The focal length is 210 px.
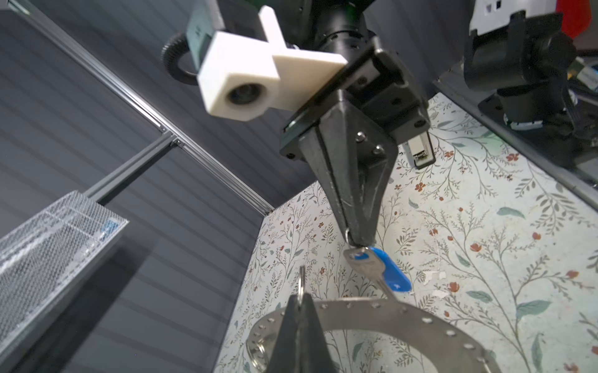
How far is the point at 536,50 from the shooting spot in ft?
0.774

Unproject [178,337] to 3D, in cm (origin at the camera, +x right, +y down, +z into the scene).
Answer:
(-29.9, 34.9, 51.9)

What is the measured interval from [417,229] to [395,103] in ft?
0.892

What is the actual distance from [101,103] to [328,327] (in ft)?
2.857

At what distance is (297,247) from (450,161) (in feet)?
1.271

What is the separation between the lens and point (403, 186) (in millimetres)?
425

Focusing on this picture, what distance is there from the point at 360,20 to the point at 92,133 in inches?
29.28

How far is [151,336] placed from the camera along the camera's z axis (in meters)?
0.483

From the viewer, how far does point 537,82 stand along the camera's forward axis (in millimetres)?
258

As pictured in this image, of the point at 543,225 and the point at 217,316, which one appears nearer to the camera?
the point at 543,225

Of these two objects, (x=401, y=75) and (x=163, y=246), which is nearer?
(x=401, y=75)

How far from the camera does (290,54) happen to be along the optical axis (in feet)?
0.358

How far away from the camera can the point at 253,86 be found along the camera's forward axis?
10.5cm

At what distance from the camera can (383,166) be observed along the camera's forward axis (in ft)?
0.498

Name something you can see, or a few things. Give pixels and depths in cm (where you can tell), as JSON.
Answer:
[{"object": "silvery key", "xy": [363, 263], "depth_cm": 13.4}, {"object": "small split ring", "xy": [301, 279]}]

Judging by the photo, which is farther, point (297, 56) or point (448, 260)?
point (448, 260)

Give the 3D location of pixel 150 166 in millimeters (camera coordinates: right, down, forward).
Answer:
(-469, -59, 661)

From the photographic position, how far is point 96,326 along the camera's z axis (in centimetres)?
43.0
